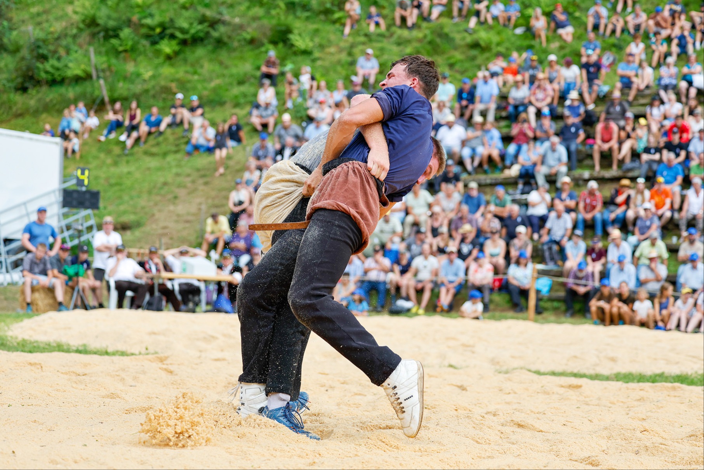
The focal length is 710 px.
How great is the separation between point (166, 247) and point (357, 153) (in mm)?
13437

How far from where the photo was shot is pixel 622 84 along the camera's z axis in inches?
634

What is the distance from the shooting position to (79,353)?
6.31 meters

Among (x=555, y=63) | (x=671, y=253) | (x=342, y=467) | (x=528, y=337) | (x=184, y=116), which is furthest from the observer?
(x=184, y=116)

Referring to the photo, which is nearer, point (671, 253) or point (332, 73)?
point (671, 253)

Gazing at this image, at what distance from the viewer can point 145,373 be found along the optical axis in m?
5.23

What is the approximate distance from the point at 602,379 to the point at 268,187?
4242 millimetres

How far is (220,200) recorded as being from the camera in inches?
679

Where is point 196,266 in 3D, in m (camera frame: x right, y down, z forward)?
(-2.82, 0.56, 12.80)

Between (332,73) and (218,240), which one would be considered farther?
(332,73)

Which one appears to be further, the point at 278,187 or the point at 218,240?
the point at 218,240

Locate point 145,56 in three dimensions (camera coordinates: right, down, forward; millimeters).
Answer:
(-7184, -6198, 24531)

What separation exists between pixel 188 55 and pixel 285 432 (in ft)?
74.4

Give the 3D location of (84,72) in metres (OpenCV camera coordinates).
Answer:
(-8.99, -5.46, 23.73)

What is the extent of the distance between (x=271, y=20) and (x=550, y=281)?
1538cm

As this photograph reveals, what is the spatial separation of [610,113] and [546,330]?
23.0 feet

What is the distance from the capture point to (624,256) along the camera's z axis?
1200cm

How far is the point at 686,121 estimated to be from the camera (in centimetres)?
1384

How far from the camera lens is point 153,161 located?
64.8 feet

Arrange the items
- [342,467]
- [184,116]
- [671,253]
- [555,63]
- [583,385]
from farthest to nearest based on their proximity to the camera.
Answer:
[184,116]
[555,63]
[671,253]
[583,385]
[342,467]

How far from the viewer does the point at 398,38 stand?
21766 mm

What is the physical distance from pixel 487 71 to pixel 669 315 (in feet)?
29.1

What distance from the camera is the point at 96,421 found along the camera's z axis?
3.43 meters
